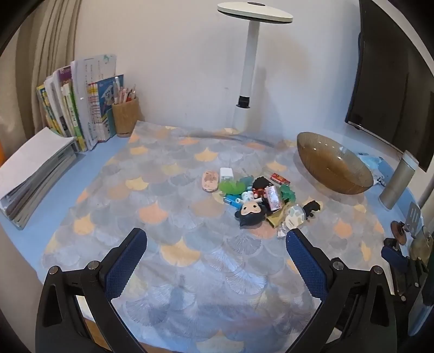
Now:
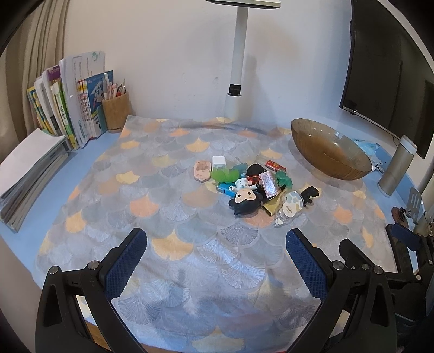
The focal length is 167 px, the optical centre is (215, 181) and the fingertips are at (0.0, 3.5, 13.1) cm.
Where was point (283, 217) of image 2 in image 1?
[285, 229]
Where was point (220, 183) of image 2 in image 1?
[227, 194]
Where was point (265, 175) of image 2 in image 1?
[271, 189]
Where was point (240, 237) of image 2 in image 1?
[245, 247]
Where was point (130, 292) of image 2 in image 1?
[137, 295]
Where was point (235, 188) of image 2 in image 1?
[241, 200]
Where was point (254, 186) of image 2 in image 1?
[259, 199]
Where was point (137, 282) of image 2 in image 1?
[144, 286]
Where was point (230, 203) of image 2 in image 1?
[236, 214]
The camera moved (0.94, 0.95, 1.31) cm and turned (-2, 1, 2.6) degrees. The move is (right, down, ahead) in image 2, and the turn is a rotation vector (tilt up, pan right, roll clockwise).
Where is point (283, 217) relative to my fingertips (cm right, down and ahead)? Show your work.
Match in image 1: (285, 229)
Lens distortion: small
Corrected for the turn = (285, 229) rotated by (2, -1, -2.6) degrees = (283, 219)
Shift in y = 219 - 217 = 2 px, too small to triangulate
Depth ≈ 25.2 cm
Right of the camera ≈ 11.0 cm
Down from the camera ≈ 5.7 cm
Offset = (right, down, depth) - fingertips = (11.0, 5.7, 25.2) - (0.0, 3.5, 13.1) = (11.0, 2.2, 12.1) cm
Between the fingers? no
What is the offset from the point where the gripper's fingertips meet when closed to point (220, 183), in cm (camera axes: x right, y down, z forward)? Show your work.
Match in image 1: (227, 194)
Lens distortion: small
Corrected for the turn = (227, 194) rotated by (2, -1, -2.6) degrees = (224, 188)
Shift in y = 188 - 183 = 5 px, too small to triangulate
Depth ≈ 30.0 cm
Right of the camera = (x - centre x) * depth / focal length = (220 - 215) * 30.0 / 167 = 0.9 cm
Down from the camera = (y - centre y) * depth / focal length = (183 - 181) * 30.0 / 167 = 0.4 cm
Offset = (right, down, depth) - fingertips = (0.9, 0.4, 30.0) - (0.0, 3.5, 13.1) = (0.9, -3.1, 16.9) cm
Between the fingers? no
